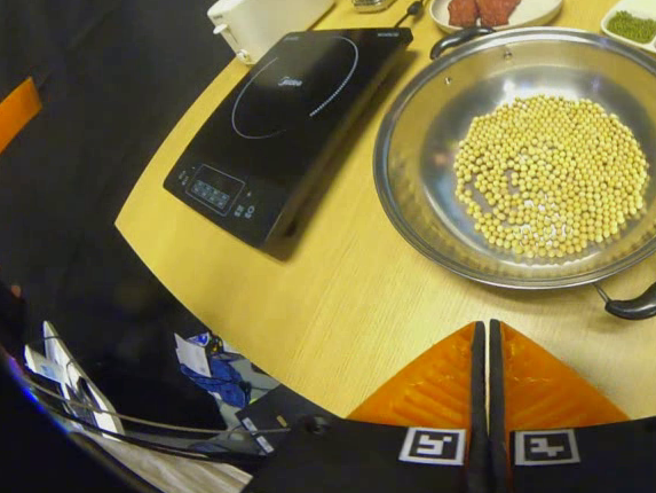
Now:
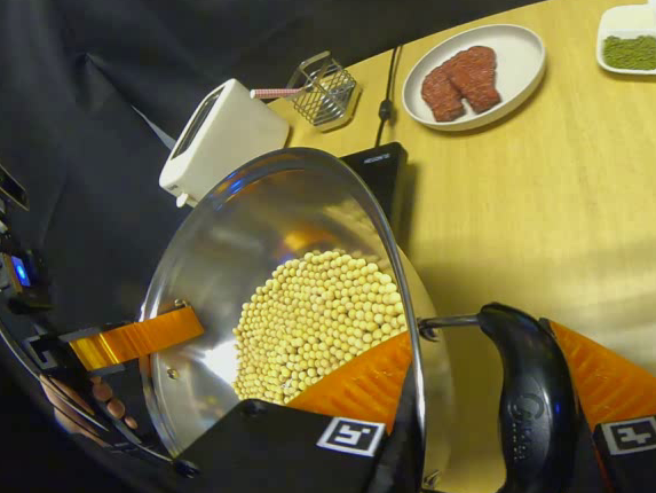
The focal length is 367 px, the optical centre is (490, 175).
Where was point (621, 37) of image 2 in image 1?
[632, 14]
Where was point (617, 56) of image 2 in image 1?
[619, 26]
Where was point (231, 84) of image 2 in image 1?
out of view
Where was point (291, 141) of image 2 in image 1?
[331, 13]
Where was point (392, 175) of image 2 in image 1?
[390, 51]
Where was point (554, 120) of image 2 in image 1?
hidden
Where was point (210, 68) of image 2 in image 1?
out of view
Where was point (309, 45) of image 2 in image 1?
out of view
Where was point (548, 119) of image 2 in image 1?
hidden
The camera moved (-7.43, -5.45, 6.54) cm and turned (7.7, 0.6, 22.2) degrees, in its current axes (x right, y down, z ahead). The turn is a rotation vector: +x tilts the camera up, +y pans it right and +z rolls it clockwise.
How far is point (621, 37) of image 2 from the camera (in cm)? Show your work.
In image 1: (632, 14)
Lens distortion: too large to triangulate
Estimated depth ≈ 43.4 cm
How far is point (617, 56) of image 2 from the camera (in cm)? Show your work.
In image 1: (619, 26)
Lens distortion: too large to triangulate
Estimated depth ≈ 41.5 cm
